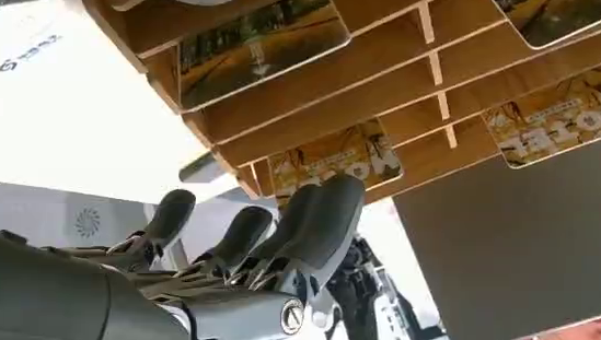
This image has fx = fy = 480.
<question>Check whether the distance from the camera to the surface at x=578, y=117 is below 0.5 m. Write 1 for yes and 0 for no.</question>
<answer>1</answer>
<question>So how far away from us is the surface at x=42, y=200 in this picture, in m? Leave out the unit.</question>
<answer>1.464</answer>
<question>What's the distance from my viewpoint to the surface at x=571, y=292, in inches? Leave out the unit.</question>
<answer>11.9</answer>
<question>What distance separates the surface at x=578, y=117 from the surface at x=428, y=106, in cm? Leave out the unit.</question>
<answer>6.3</answer>
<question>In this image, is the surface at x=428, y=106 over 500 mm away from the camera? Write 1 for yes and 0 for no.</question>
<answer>0</answer>
